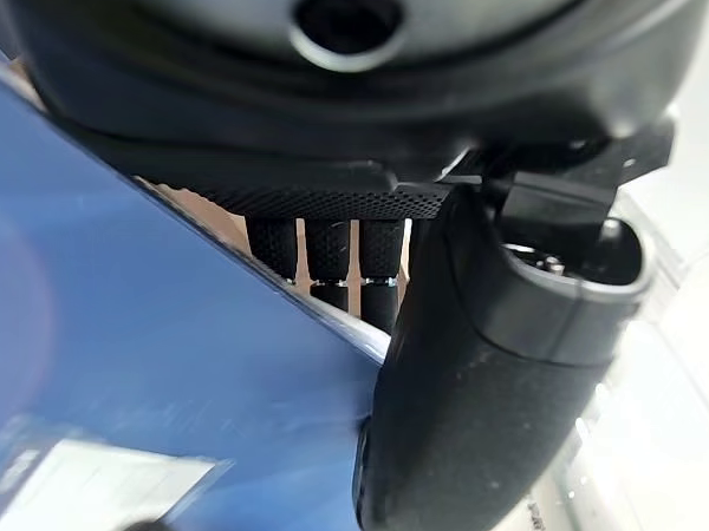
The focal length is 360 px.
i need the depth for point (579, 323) 2.1 inches
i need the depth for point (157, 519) 4.2 inches
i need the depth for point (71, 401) 3.2 inches
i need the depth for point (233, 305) 3.4 inches
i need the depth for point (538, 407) 2.4 inches
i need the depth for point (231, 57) 1.9 inches
